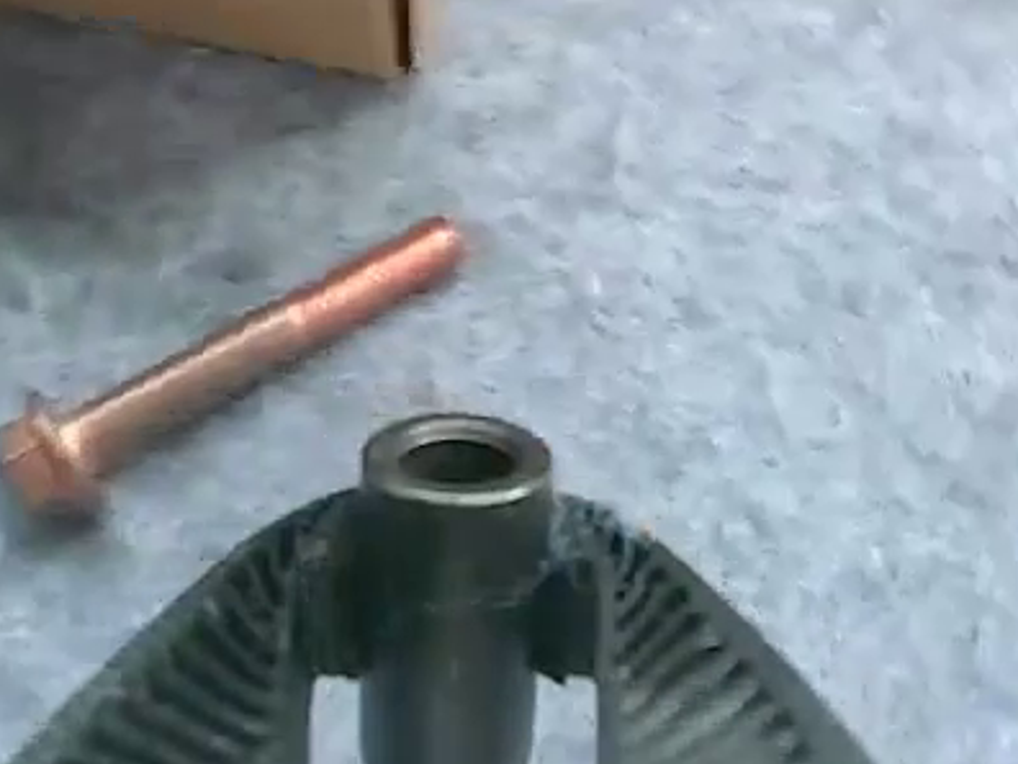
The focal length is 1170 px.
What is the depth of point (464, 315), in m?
0.181
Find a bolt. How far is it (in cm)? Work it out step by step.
Pixel: (227, 371)
Endpoints: (7, 489), (390, 238)
Span in pixels = sqrt((390 - 7)^2 + (489 - 238)^2) = 458 px
Actual span ≈ 6.5 cm
Depth = focal length * actual span / span in pixels = 1170 * 6.5 / 458 = 16.6 cm
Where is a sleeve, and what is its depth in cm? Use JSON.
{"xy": [448, 675], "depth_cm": 11.2}
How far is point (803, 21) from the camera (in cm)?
20.1
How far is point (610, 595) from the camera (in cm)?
10.8
